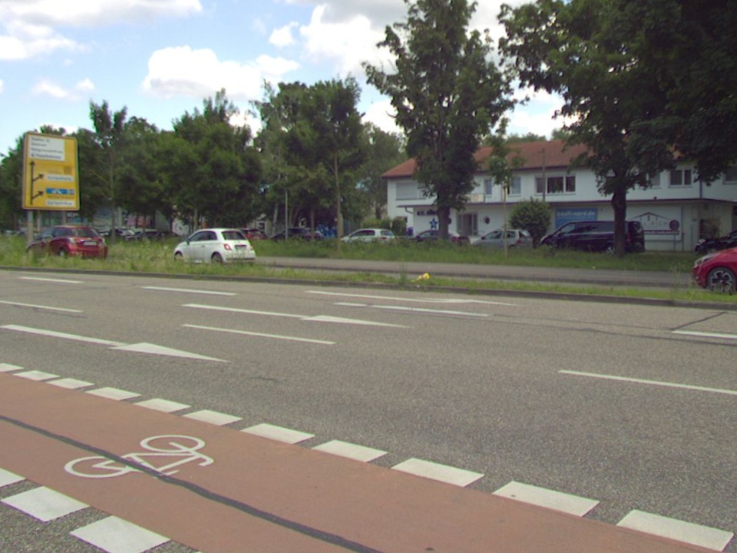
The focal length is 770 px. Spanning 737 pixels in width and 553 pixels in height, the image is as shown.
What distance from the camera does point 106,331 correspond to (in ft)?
36.0

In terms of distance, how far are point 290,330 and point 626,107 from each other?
73.1ft

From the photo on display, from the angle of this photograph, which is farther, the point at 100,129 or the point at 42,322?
the point at 100,129

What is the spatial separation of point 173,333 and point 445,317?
13.0ft

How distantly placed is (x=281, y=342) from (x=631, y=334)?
4.39 meters

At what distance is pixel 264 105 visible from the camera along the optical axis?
66.0 meters

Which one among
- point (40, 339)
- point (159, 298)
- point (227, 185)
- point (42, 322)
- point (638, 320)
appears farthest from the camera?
point (227, 185)

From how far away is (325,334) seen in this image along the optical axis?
33.8ft

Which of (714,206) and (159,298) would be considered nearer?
(159,298)

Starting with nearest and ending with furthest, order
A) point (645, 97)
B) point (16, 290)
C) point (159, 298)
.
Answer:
1. point (159, 298)
2. point (16, 290)
3. point (645, 97)

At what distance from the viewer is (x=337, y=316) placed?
39.1ft

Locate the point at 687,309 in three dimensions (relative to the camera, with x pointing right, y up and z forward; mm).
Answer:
(5156, -526, 12215)

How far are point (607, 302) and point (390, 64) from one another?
28200 mm

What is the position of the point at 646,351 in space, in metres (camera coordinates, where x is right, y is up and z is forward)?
(3.04, -0.79, 8.30)

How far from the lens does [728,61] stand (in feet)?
61.7

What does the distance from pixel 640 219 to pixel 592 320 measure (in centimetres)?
3816

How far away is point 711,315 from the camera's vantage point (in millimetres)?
11468

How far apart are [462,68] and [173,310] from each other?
32.6 meters

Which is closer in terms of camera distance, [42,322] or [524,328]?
[524,328]

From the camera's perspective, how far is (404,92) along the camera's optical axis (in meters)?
40.0

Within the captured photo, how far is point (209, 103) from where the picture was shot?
54.3 metres

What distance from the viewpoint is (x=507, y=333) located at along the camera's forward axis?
990 centimetres

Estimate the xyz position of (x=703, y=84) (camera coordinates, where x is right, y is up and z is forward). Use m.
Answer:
(9.10, 5.06, 20.15)
